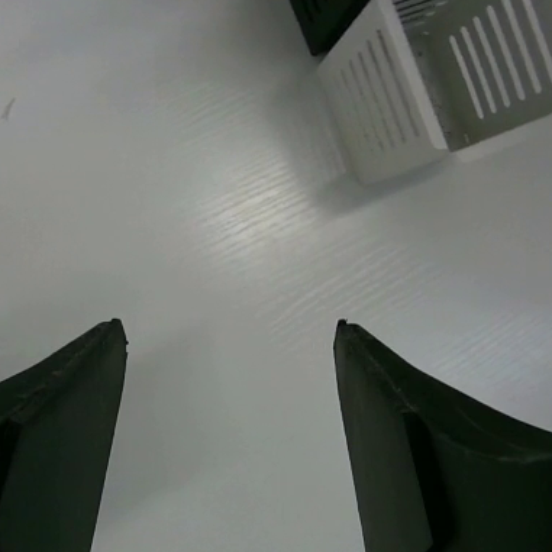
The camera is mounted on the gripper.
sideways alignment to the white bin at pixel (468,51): Right by 0.13 m.
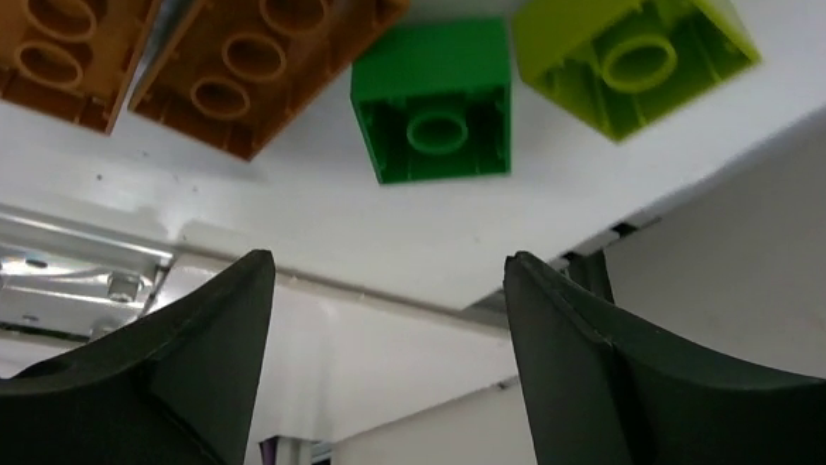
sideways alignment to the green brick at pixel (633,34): Right by 0.04 m.
